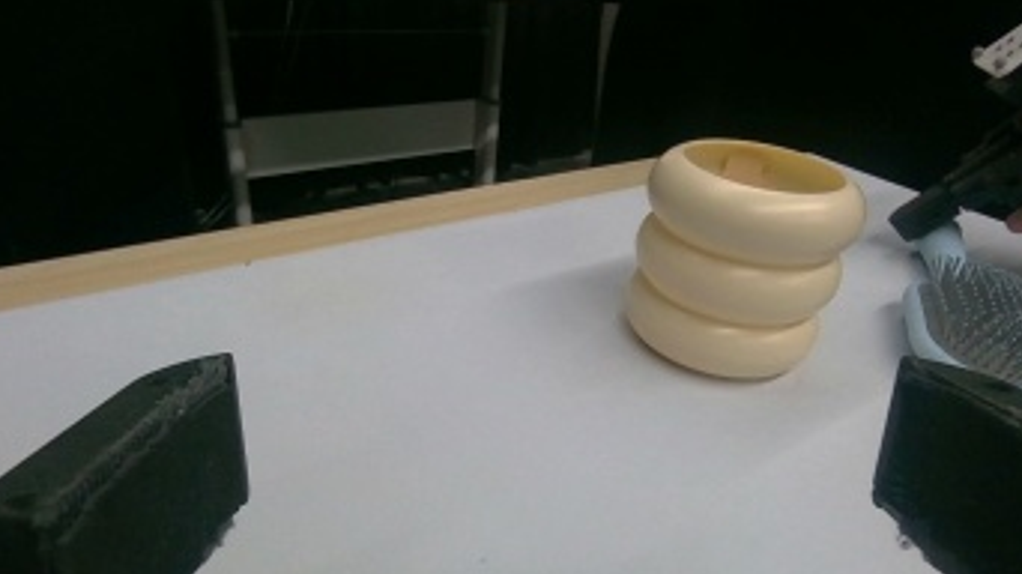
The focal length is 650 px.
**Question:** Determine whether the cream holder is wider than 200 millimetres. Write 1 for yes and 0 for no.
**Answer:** 0

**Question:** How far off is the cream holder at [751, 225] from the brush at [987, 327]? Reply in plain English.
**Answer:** That's roughly 174 millimetres.

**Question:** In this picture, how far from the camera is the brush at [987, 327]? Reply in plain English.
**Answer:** Around 349 millimetres.

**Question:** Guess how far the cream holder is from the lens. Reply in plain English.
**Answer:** The cream holder sits about 283 millimetres away.

